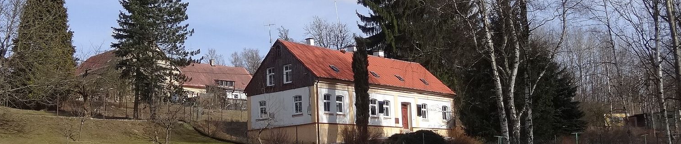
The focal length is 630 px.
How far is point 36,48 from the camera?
26.0m

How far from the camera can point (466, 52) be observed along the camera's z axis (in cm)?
2010

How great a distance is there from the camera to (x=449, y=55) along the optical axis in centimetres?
1986

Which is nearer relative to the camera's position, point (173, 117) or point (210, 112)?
point (173, 117)

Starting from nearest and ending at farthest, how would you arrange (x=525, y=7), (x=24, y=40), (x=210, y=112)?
1. (x=525, y=7)
2. (x=24, y=40)
3. (x=210, y=112)

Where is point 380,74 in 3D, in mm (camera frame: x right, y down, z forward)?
(2300, 168, 36489)

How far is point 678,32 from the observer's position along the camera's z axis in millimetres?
19432

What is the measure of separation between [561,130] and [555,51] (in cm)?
1101

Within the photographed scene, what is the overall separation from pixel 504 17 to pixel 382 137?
14.1 m

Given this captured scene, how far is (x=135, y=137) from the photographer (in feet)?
102

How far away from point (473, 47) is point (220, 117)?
2343cm

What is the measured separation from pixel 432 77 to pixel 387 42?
4709 millimetres

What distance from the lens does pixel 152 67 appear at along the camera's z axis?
34696 mm

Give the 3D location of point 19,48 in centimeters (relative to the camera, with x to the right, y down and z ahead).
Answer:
(-1338, -97, 2595)

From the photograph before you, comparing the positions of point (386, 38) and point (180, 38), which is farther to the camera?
point (386, 38)

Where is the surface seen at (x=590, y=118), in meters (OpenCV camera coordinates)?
(16.27, 3.02, 41.88)

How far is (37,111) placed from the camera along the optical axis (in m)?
35.4

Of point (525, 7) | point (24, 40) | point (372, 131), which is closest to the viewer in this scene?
point (525, 7)

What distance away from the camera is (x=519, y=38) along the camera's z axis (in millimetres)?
19665

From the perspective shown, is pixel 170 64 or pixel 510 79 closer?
pixel 510 79

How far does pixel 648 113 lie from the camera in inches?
1411

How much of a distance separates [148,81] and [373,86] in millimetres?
12388

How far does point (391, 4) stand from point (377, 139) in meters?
16.7
